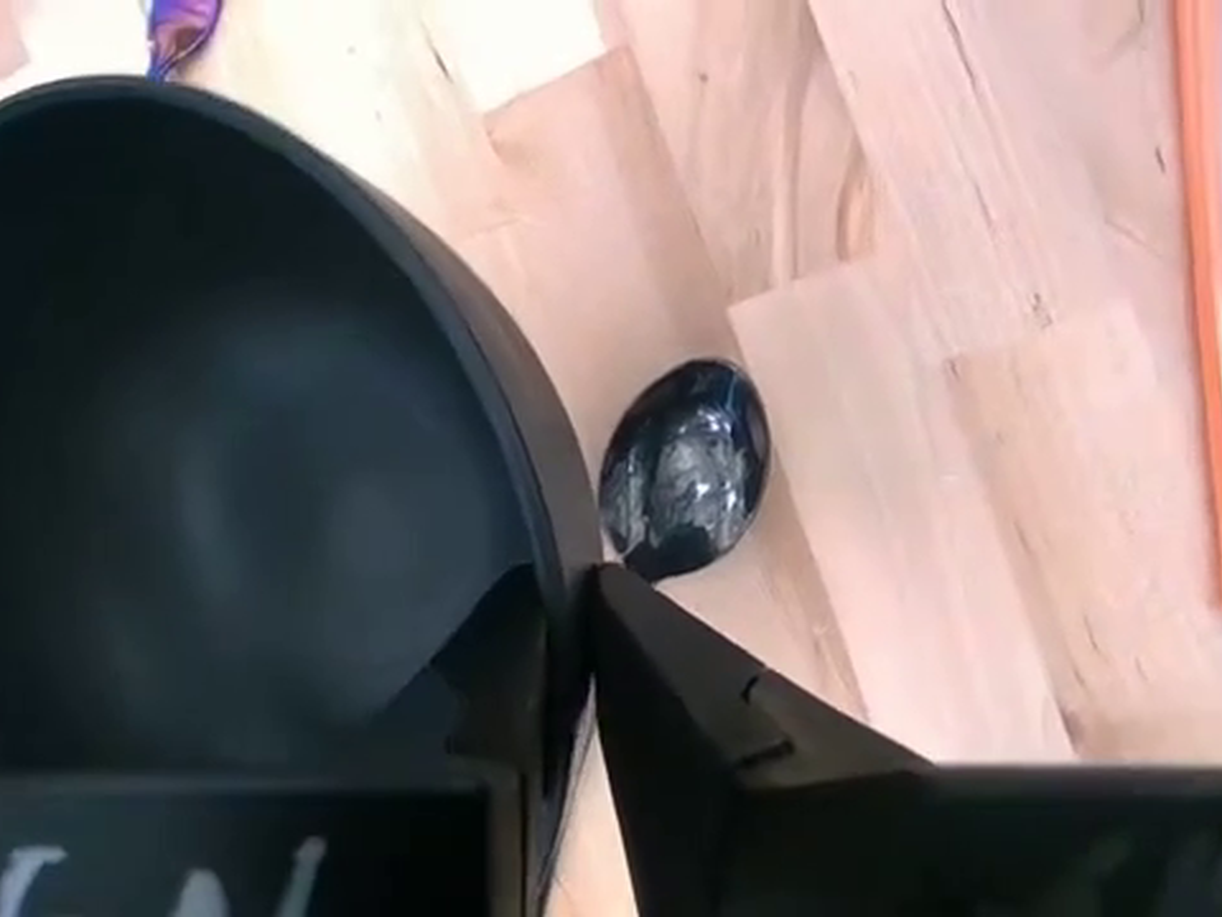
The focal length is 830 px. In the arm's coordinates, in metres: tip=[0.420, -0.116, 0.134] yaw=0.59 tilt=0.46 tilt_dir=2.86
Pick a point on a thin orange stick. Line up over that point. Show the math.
Thin orange stick: pixel (1218, 431)
Where the gripper would land: (676, 532)
Offset right in the picture ~ 0.135 m
Offset up in the picture ~ 0.027 m
Picture right, in the arm's axes = (cos(yaw), sin(yaw)) = (cos(0.59), sin(0.59)) = (0.831, 0.556)
Picture up, in the arm's axes = (-sin(yaw), cos(yaw)) = (-0.556, 0.831)
Move = offset right * picture right + offset up * picture up = 0.135 * (0.831, 0.556) + 0.027 * (-0.556, 0.831) = (0.097, 0.097) m
Goal = tip + move = (0.420, -0.116) + (0.097, 0.097) = (0.517, -0.019) m
Distance to move = sqrt(0.097**2 + 0.097**2) = 0.137 m
Lined up before the move (within 0.02 m)? 0.137 >= 0.02, so no
